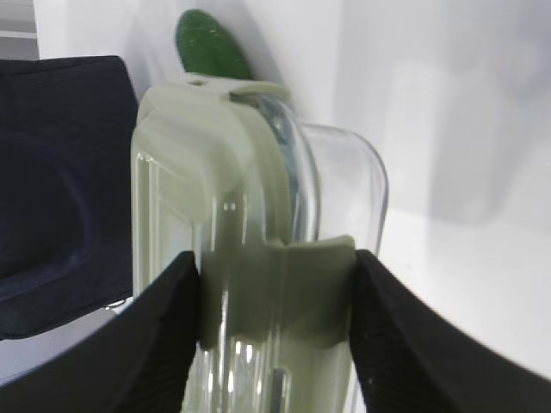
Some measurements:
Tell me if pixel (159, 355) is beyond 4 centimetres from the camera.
Yep

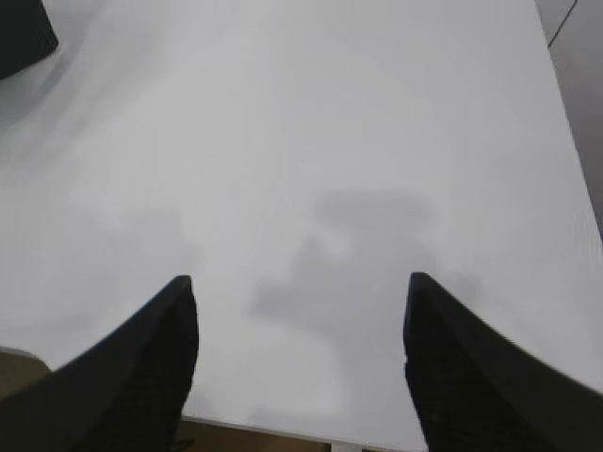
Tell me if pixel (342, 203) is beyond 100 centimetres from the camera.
Nope

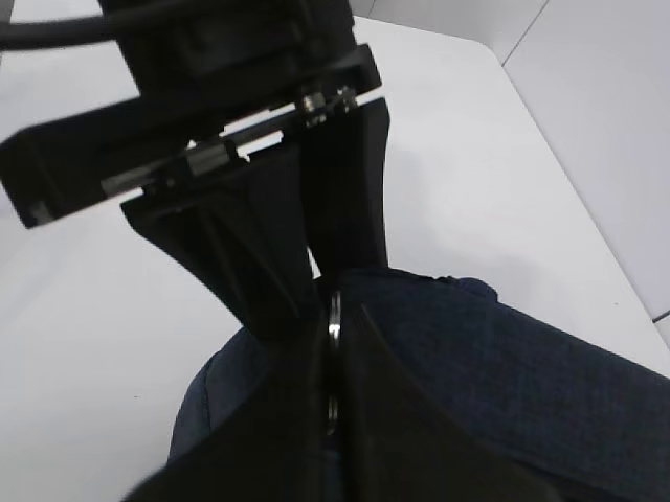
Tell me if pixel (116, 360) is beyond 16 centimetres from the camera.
Yep

